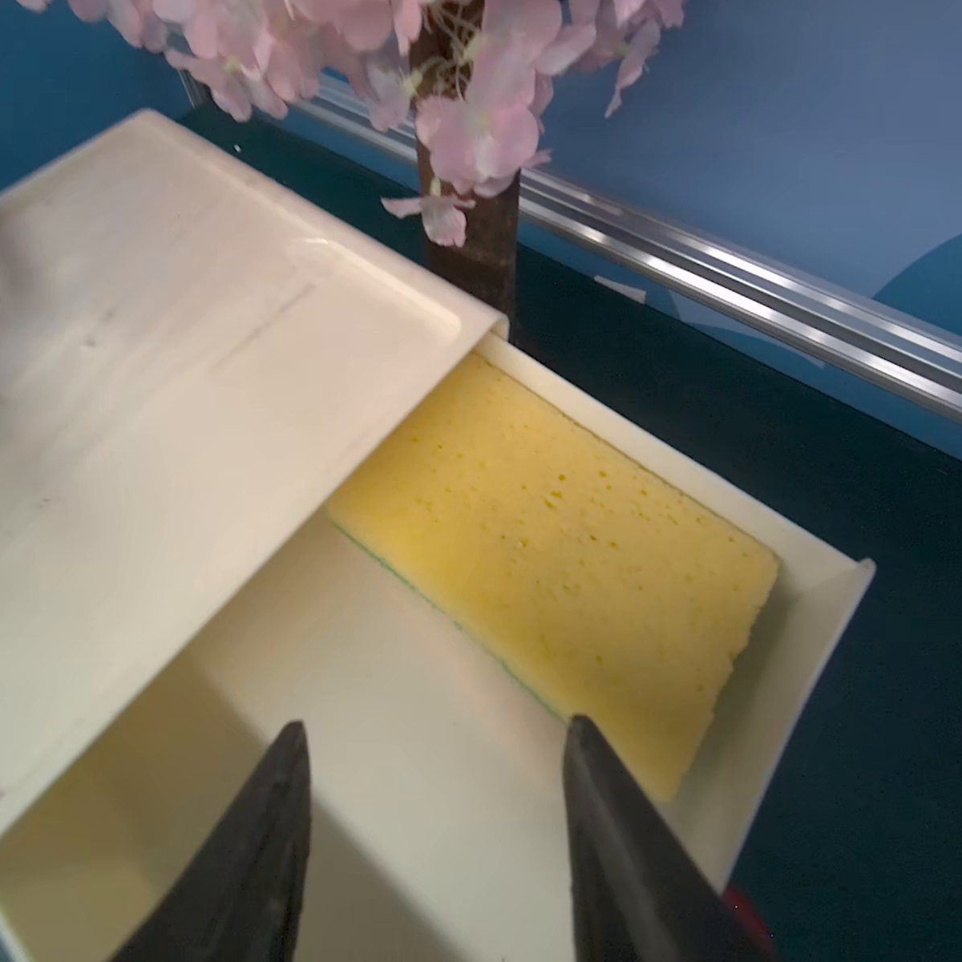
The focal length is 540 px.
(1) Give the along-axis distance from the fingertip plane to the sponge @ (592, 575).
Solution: Roughly 7.9cm
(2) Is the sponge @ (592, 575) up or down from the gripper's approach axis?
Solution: Down
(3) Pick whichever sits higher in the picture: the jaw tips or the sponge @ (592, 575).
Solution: The sponge @ (592, 575)
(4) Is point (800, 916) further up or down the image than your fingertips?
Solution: Down
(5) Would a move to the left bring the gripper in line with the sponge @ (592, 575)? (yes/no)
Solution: No
